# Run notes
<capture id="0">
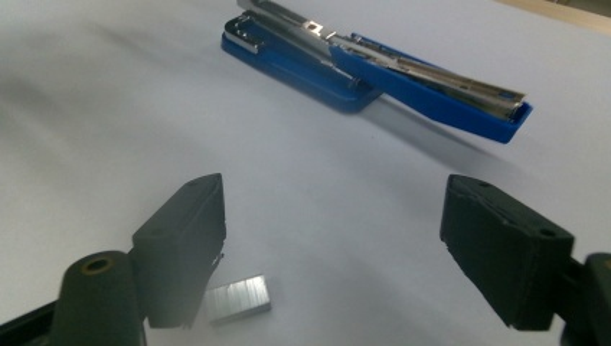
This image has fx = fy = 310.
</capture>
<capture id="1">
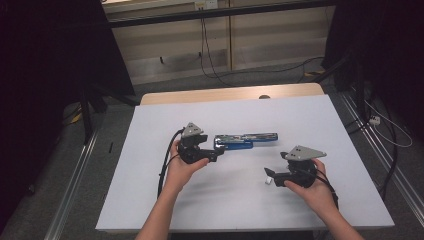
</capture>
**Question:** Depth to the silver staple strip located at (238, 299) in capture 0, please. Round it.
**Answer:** ~5 in

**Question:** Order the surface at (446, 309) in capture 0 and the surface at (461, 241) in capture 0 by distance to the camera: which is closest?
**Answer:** The surface at (461, 241) in capture 0

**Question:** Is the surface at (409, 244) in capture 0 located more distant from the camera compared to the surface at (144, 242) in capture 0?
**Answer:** Yep

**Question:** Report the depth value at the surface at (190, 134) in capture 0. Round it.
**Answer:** ~7 in

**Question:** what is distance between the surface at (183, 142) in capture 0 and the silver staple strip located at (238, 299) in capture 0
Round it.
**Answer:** ~4 in

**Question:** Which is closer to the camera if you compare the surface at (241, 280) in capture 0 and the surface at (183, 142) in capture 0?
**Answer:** The surface at (241, 280) in capture 0

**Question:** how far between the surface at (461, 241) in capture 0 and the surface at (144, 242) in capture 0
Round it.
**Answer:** ~3 in

